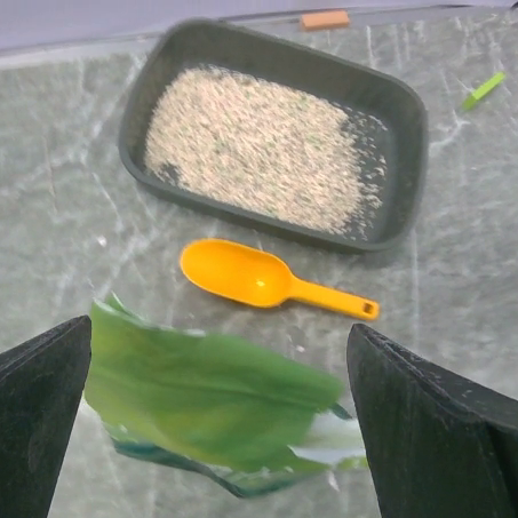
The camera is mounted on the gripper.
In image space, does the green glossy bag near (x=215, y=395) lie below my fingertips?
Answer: Yes.
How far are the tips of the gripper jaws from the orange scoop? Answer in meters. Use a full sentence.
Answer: The separation between the fingertips and the orange scoop measures 0.356 meters.
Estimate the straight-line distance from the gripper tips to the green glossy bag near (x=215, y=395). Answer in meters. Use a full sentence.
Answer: Measured from the fingertips, the green glossy bag is 0.076 meters away.
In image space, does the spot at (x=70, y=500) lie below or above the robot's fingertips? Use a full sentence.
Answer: In the camera image, the spot at (x=70, y=500) is below the robot's fingertips.
